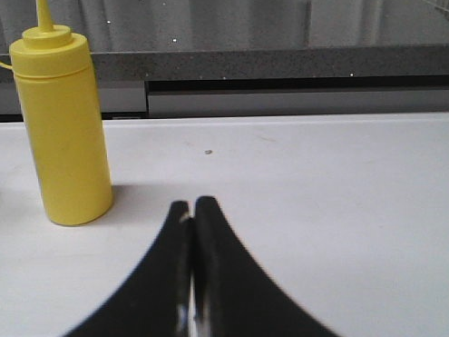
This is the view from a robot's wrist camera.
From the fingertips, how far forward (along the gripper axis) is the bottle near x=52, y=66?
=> About 9.0in.
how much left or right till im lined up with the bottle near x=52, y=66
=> Left: 4.4in.
